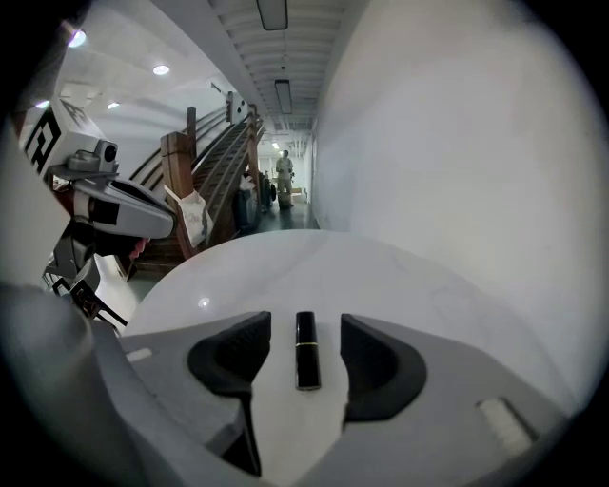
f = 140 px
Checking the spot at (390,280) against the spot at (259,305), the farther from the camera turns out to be the spot at (390,280).
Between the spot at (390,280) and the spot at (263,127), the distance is 426.2 cm.
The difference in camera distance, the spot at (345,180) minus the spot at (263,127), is -195.3 cm.
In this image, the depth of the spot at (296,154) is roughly 371.1 cm.
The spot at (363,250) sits 30.3 cm from the camera.
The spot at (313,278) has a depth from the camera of 22.5 cm.
